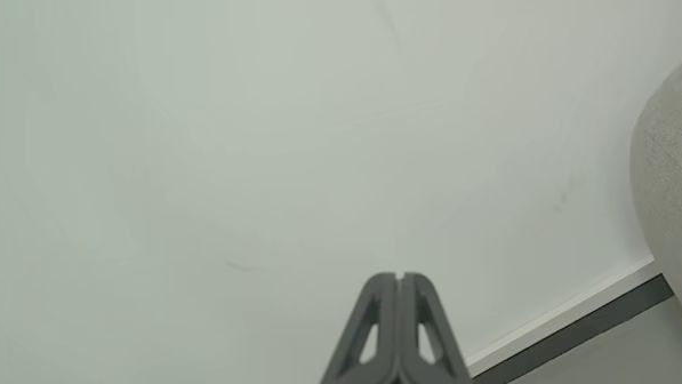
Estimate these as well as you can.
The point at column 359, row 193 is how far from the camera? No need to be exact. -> Close to 63 centimetres.
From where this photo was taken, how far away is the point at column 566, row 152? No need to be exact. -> I'd say 59 centimetres.
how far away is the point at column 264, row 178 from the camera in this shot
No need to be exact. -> Roughly 64 centimetres.
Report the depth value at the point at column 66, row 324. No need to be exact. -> The point at column 66, row 324 sits about 75 centimetres away.
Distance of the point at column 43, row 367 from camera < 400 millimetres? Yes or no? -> no
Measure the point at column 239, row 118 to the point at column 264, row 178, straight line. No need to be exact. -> It's about 7 centimetres.
